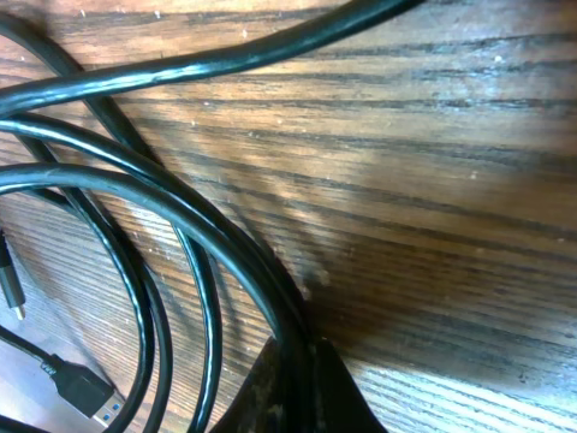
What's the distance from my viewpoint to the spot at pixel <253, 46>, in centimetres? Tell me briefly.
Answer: Depth: 7.0 centimeters.
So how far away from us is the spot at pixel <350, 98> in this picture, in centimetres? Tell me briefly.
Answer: 6.5 centimeters, roughly.
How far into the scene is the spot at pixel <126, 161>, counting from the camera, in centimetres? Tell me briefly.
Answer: 8.8 centimeters.
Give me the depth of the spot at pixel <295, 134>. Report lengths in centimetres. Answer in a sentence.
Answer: I'd say 7.5 centimeters.
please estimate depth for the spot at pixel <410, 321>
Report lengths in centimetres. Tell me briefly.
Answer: 8.0 centimeters.
